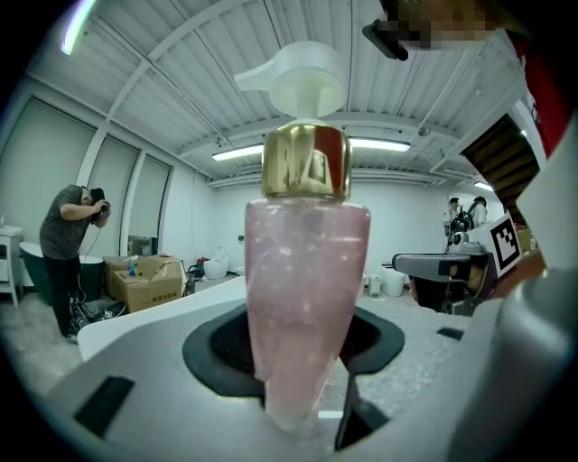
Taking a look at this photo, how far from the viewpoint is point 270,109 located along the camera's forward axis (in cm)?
169.9

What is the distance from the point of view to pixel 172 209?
2600mm

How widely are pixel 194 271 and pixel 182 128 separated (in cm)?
318.7

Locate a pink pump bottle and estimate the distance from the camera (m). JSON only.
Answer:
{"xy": [305, 297], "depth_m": 0.087}

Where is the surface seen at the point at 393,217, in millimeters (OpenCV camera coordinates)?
(2503, -334, 2900)

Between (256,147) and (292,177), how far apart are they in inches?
102.30

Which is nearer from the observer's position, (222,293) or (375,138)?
(222,293)

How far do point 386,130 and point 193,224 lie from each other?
4.80 metres

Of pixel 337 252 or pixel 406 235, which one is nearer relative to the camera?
pixel 337 252

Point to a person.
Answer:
[69,253]

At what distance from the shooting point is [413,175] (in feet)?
8.22

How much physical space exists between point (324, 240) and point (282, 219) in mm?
30

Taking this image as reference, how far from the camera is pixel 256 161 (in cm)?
318.2

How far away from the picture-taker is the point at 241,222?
3.69 m

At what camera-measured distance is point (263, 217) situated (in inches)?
3.55

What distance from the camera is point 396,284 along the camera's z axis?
2.17 m

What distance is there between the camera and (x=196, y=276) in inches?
113.86

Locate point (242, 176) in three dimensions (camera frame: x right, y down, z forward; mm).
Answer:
(-1252, -1397, 3273)

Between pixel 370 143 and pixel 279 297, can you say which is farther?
pixel 370 143
